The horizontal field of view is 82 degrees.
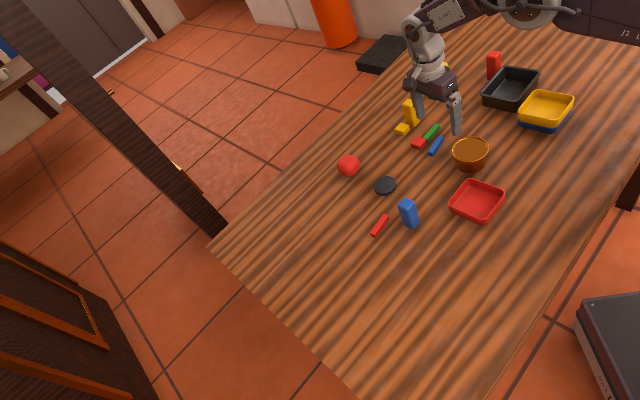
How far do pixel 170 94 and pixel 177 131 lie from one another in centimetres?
78.2

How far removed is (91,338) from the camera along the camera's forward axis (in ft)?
5.326

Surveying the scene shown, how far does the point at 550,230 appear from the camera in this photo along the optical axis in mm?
782

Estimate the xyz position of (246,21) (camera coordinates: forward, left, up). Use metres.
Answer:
(4.374, 0.869, 2.110)

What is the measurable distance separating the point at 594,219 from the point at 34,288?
205.6 centimetres

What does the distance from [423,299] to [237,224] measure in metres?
0.597

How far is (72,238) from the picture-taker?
284.2cm

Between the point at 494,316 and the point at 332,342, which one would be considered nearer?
the point at 494,316

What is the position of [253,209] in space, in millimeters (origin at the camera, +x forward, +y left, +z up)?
(1143, 205, -29)

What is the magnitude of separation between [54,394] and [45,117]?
4.500 meters

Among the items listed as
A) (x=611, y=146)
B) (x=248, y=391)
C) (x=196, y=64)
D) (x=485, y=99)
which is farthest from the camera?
(x=196, y=64)

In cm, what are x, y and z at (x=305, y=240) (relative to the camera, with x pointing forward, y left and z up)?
(99.6, 3.9, -10.9)

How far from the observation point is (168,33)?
5129mm

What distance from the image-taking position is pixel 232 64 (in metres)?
3.771

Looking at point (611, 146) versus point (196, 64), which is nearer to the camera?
point (611, 146)

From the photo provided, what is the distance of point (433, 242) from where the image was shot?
0.860 metres

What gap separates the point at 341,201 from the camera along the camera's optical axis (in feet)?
3.402

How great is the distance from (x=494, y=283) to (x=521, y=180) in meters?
0.278

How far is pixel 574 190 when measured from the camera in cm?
81.8

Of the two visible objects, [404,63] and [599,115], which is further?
[404,63]

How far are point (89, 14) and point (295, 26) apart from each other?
303.8 cm

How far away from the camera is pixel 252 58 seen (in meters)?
3.694

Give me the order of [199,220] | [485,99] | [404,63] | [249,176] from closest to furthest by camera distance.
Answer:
[485,99] < [404,63] < [199,220] < [249,176]
